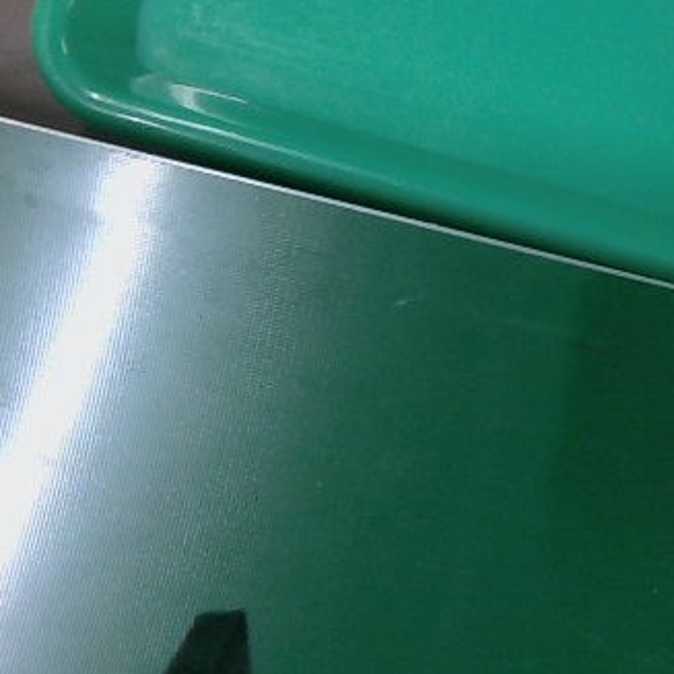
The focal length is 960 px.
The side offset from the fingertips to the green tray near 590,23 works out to 2.7 centimeters to the right.
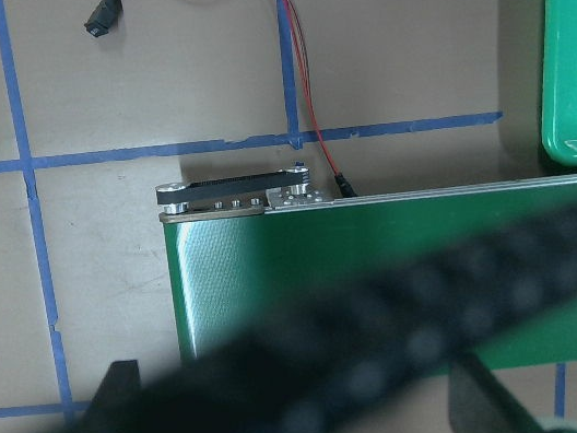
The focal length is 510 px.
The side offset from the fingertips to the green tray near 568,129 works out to 26.6 centimeters to the right.
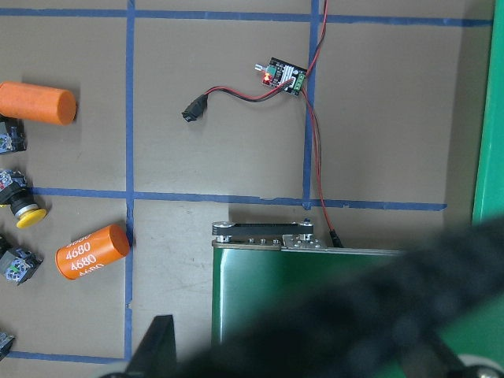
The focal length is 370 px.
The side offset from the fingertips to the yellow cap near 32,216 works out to 30.4 centimeters to the left.
